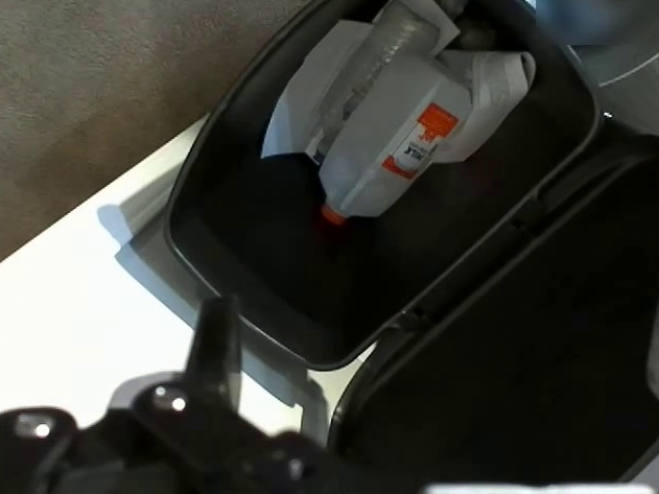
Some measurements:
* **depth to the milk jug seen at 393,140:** 38 inches
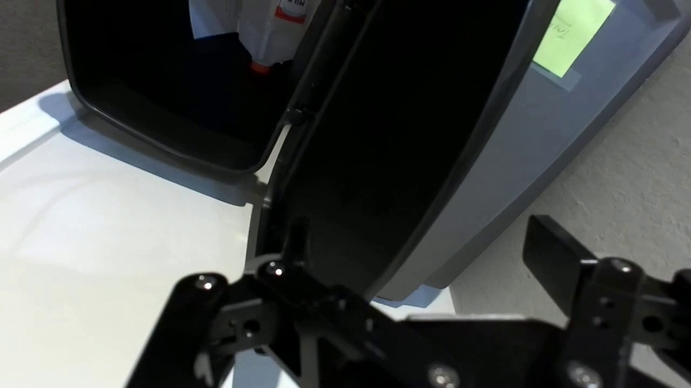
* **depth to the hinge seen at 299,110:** 19 inches
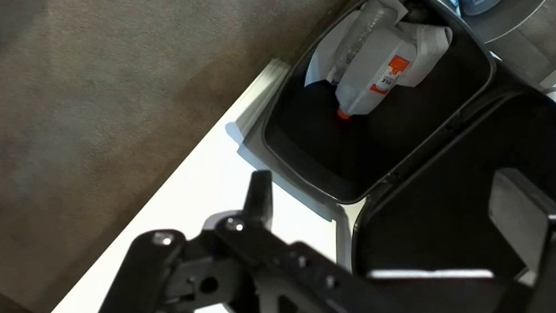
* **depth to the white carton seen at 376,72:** 37 inches
